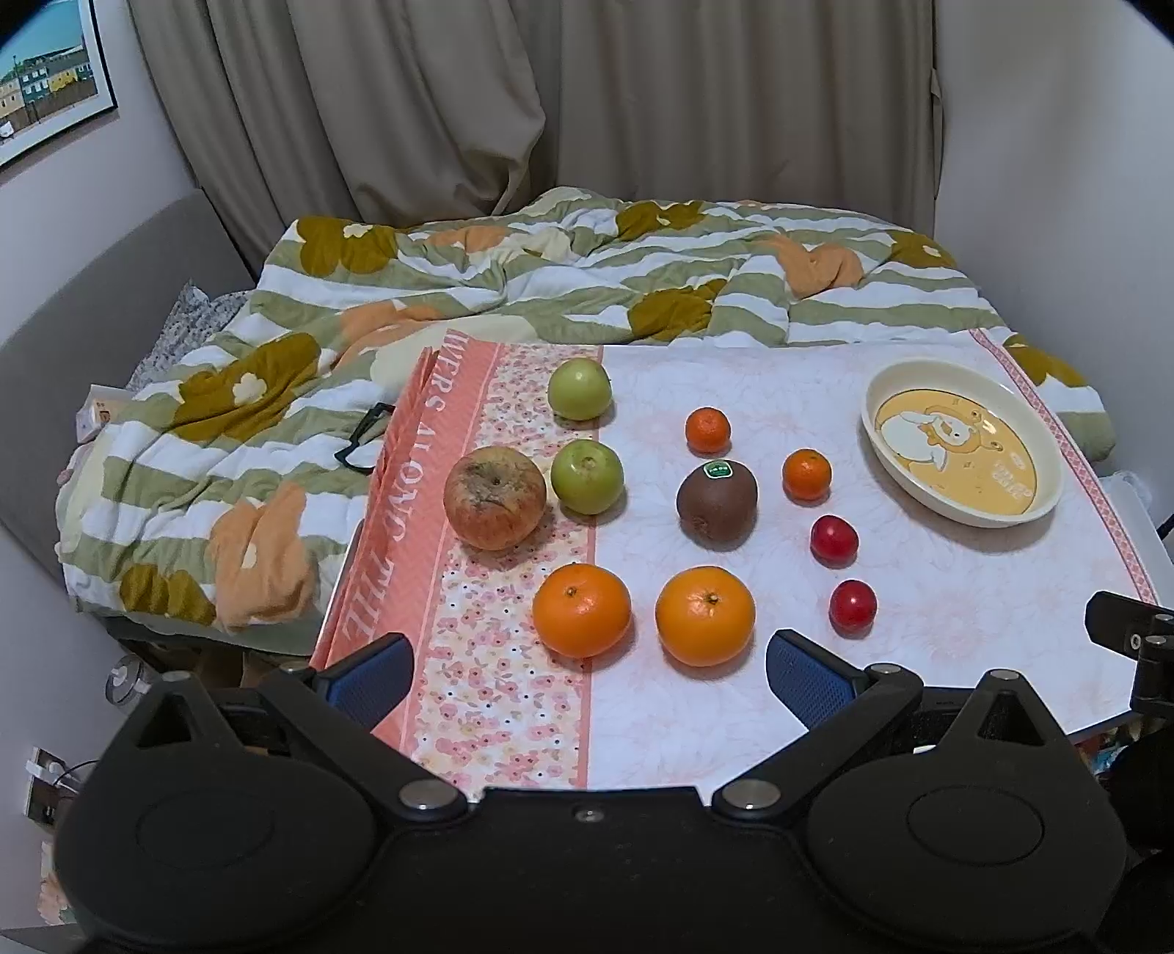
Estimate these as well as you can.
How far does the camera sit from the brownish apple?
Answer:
Approximately 0.360 m
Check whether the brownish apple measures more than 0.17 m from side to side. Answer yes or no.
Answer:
No
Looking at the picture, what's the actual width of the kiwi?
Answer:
Approximately 0.056 m
